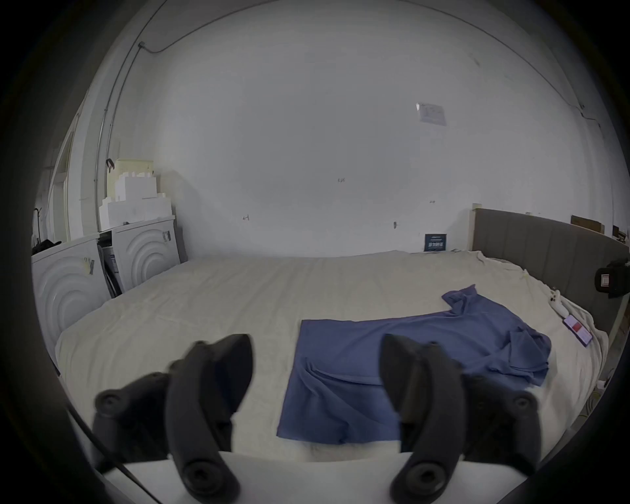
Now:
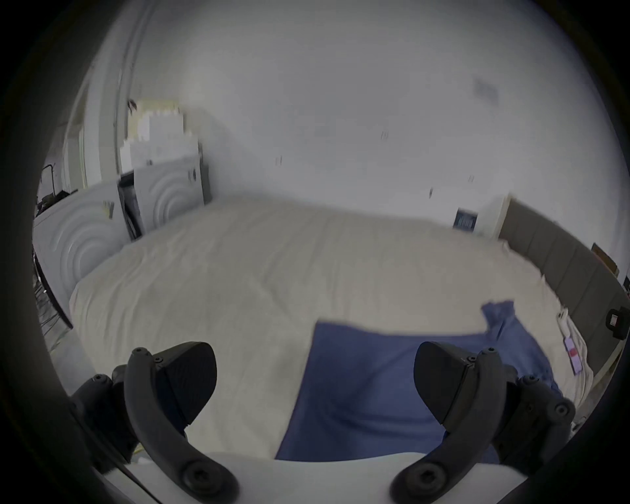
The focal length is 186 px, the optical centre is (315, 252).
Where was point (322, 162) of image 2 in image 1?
[286, 215]
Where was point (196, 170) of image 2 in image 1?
[170, 231]
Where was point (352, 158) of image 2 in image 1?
[314, 207]
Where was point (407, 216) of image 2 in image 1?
[376, 253]
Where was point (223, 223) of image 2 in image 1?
[196, 282]
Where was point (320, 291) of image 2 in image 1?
[284, 338]
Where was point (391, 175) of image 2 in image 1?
[354, 217]
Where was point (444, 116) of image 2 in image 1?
[394, 148]
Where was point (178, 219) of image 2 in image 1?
[154, 279]
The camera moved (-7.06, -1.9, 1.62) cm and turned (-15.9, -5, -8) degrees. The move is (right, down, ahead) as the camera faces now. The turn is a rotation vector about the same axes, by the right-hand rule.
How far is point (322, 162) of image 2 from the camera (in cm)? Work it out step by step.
Same point in image 1: (286, 215)
Lens distortion: too large to triangulate
Estimated depth ≈ 104.3 cm
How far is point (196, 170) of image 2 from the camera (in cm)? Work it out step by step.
Same point in image 1: (170, 231)
Lens distortion: too large to triangulate
Estimated depth ≈ 106.0 cm
